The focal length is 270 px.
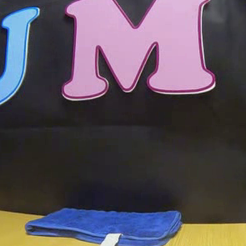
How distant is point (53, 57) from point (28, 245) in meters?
0.531

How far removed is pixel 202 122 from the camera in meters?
0.625

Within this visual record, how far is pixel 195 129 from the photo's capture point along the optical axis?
63.1 cm

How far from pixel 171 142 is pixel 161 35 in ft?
1.001

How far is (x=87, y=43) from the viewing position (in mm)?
675

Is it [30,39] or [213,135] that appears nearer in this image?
[213,135]

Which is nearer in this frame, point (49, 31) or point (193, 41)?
point (193, 41)

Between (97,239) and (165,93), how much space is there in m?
0.415

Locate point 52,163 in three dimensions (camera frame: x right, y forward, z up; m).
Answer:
(-0.202, 0.738, -0.123)

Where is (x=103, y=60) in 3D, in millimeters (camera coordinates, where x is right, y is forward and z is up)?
(-54, 672, 181)

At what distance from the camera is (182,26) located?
24.11 inches

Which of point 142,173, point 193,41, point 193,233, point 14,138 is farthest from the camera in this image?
point 14,138

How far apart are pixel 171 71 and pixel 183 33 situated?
0.367 ft

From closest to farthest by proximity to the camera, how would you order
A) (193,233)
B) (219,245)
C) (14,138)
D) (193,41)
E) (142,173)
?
1. (219,245)
2. (193,233)
3. (193,41)
4. (142,173)
5. (14,138)

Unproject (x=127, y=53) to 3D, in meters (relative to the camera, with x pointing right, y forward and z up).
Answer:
(0.004, 0.652, 0.196)

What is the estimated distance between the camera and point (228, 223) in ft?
2.043

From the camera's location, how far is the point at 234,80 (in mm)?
590

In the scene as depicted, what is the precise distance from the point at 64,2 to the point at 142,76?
353 millimetres

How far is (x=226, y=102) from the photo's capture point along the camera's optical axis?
60.3cm

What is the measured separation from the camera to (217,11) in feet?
1.930

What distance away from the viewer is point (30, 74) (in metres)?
0.729

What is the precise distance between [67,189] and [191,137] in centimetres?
38.3
